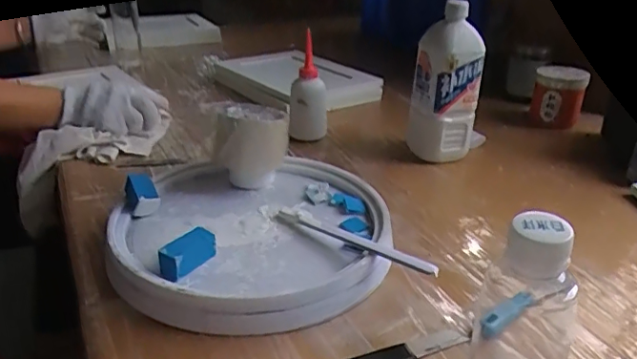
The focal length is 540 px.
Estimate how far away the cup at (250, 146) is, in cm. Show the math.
Opposite edges: (249, 103), (249, 189)
Physical size ≈ 10.5 cm
Size in the image = 189 − 103 = 86 px
Distance from the camera = focal length × physical size ÷ size in the image = 540 × 10.5 ÷ 86 = 65.9 cm
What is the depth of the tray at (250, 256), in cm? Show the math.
Opposite edges: (105, 256), (392, 238)
Physical size ≈ 30.4 cm
Size in the image = √((392 − 105)² + (256 − 238)²) = 288 px
Distance from the camera = focal length × physical size ÷ size in the image = 540 × 30.4 ÷ 288 = 57.0 cm
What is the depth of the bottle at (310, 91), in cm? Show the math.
Opposite edges: (308, 28), (308, 141)
Physical size ≈ 17.5 cm
Size in the image = 141 − 28 = 113 px
Distance from the camera = focal length × physical size ÷ size in the image = 540 × 17.5 ÷ 113 = 83.6 cm
